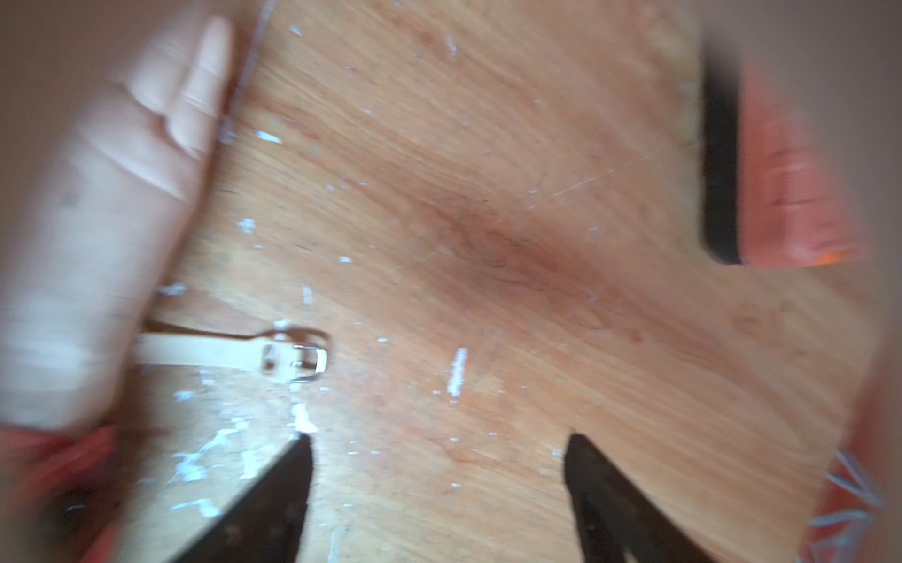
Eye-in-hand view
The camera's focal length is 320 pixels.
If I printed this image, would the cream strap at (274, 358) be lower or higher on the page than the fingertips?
Higher

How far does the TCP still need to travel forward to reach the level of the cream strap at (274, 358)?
68 mm

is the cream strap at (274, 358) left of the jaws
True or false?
True

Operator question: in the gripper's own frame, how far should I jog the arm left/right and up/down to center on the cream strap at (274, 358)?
90 mm left and 24 mm down

